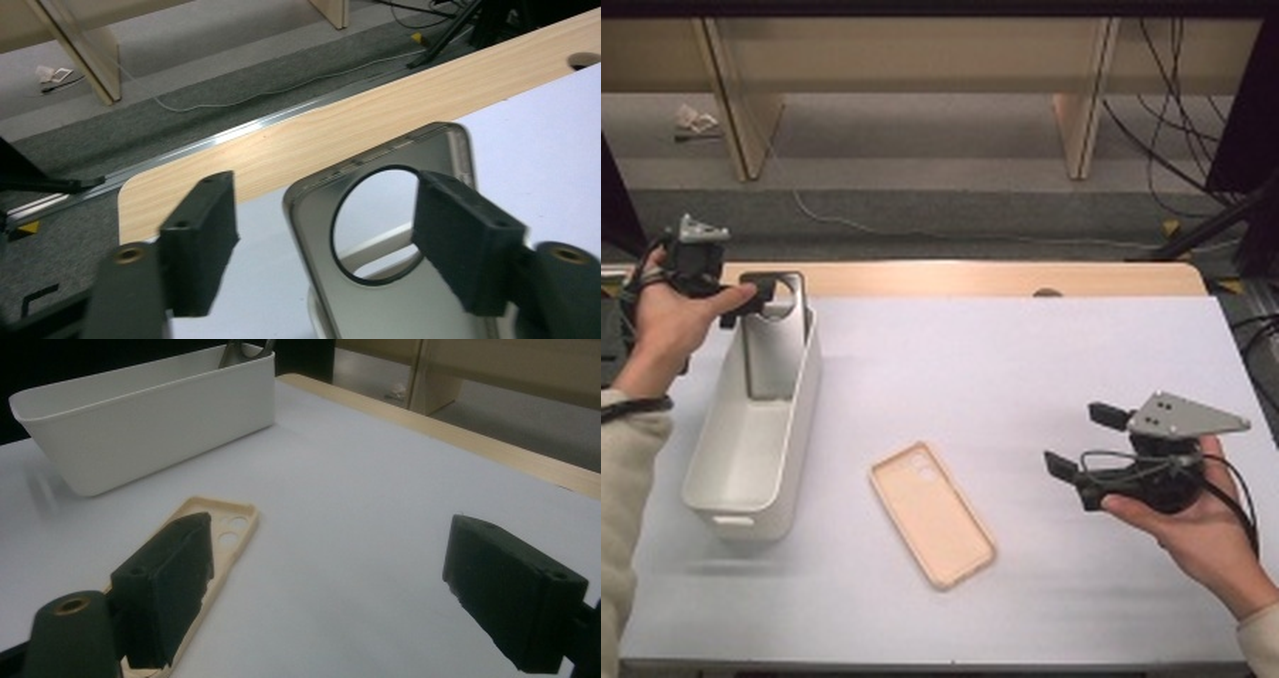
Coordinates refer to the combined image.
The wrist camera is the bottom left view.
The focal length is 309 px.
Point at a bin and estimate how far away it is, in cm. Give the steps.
Pixel: (152, 425)
Edge pixels: (40, 447), (274, 390)
Apparent size = √((274 - 40)² + (447 - 390)²) = 241 px
True size ≈ 25.6 cm
Distance from the camera = focal length × true size / apparent size = 309 × 25.6 / 241 = 32.8 cm
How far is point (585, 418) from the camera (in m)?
1.843
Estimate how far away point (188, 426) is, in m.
0.350
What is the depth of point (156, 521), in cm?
29.8
